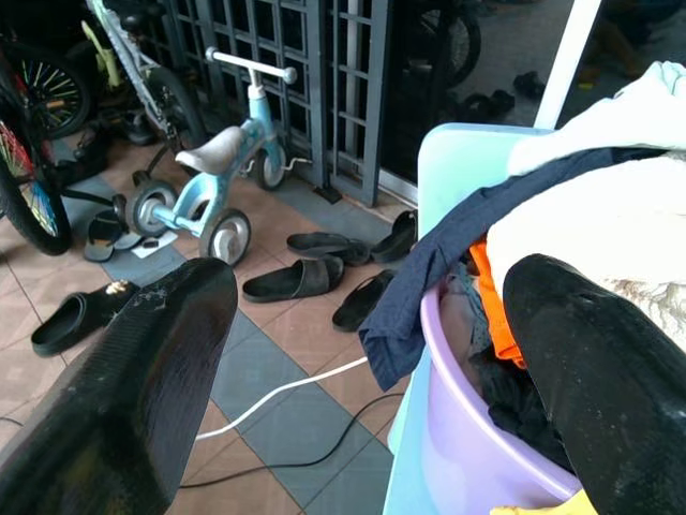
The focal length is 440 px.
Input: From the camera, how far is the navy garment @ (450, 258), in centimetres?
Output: 33.4cm
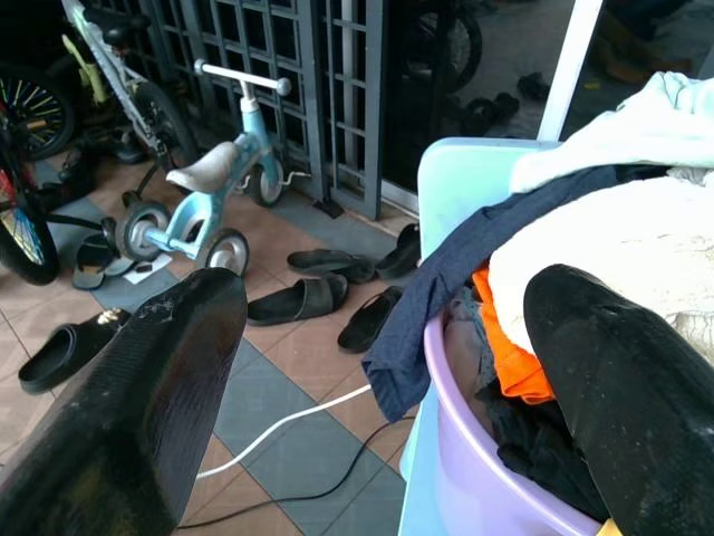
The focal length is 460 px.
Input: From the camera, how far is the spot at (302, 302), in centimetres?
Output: 109.0cm
